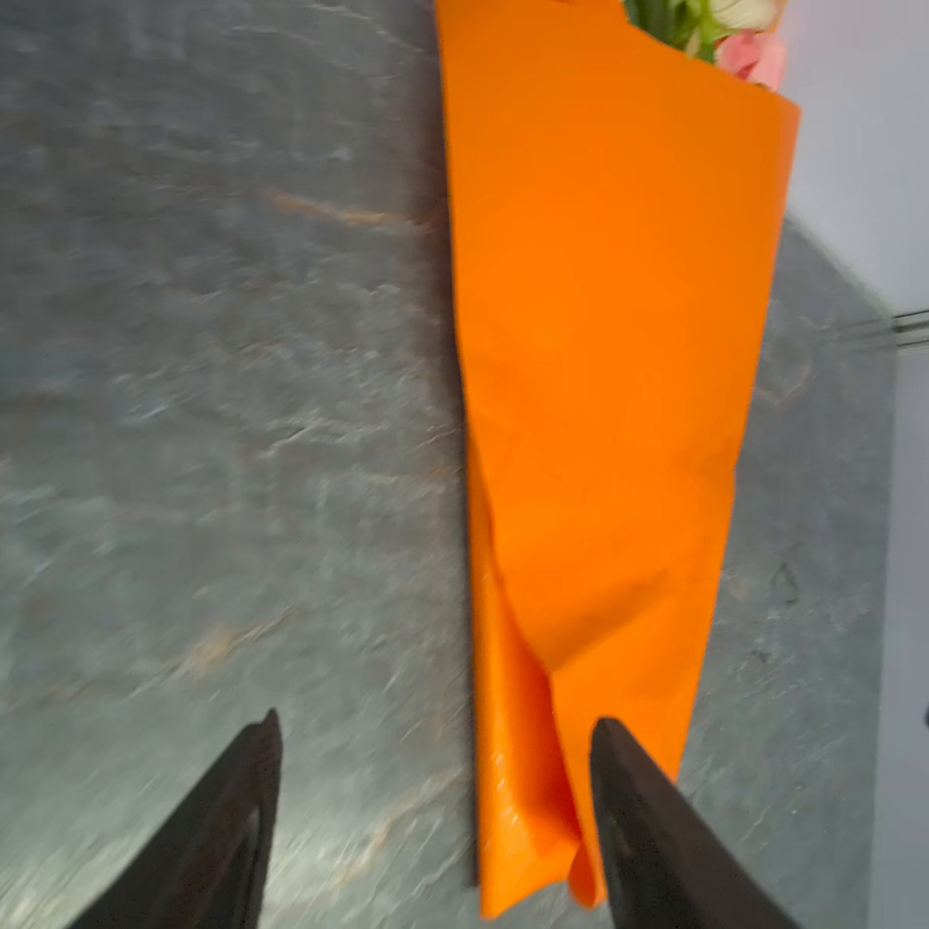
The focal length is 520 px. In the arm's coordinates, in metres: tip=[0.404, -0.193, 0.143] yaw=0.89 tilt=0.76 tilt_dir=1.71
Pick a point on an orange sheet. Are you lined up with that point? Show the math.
Orange sheet: at (617, 152)
Going straight down, the gripper lands at: (235, 620)
Offset right in the image ~ 0.170 m
Offset up in the image ~ 0.205 m
Image right, in the arm's axes = (cos(yaw), sin(yaw)) = (cos(0.89), sin(0.89)) = (0.629, 0.777)
Image up, in the arm's axes = (-sin(yaw), cos(yaw)) = (-0.777, 0.629)
Move = offset right * image right + offset up * image up = 0.170 * (0.629, 0.777) + 0.205 * (-0.777, 0.629) = (-0.052, 0.261) m
New position = tip + move = (0.404, -0.193) + (-0.052, 0.261) = (0.352, 0.068) m
Length of the move = sqrt((-0.052)**2 + 0.261**2) = 0.266 m
Lined up (within 0.02 m)? 0.266 >= 0.02, so no
